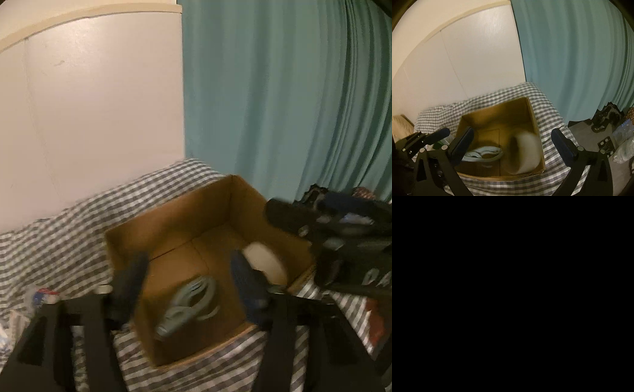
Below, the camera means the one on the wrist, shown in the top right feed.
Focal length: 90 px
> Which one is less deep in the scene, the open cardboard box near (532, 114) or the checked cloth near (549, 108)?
That's the open cardboard box.
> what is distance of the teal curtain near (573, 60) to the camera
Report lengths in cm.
Close to 46.8 centimetres.
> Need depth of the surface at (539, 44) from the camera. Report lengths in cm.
38.9 centimetres.
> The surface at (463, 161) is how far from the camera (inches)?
Estimated at 7.8 inches.
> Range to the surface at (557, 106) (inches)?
Its depth is about 29.4 inches.
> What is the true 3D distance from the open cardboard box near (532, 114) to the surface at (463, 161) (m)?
roughly 0.232 metres
